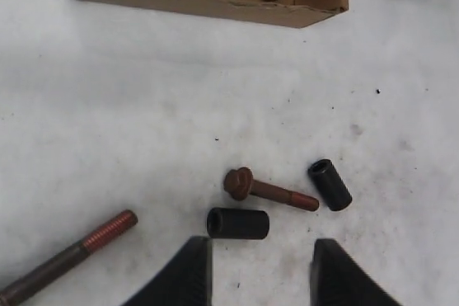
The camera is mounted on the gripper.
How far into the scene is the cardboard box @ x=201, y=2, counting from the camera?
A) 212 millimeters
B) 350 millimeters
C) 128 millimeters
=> A)
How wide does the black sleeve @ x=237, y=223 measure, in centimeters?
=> 1.7 centimeters
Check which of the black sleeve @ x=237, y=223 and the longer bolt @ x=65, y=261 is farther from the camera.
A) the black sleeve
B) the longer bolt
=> A)
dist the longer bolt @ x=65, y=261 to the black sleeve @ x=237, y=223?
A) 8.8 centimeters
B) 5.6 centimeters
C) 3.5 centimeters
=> A)
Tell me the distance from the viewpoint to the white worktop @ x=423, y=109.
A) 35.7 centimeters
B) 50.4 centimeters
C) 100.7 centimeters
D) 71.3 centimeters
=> A)
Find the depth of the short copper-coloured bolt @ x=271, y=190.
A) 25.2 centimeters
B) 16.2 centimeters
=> A)
